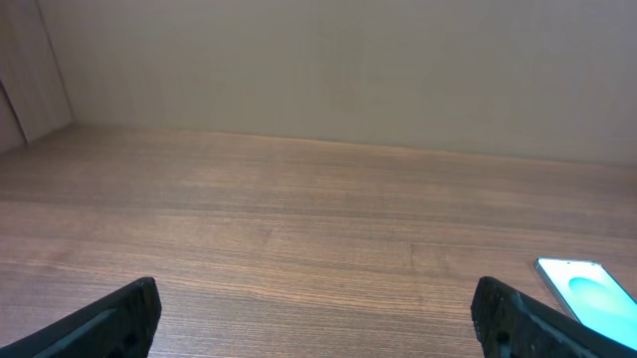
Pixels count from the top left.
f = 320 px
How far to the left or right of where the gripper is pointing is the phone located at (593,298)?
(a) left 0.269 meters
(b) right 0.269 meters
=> b
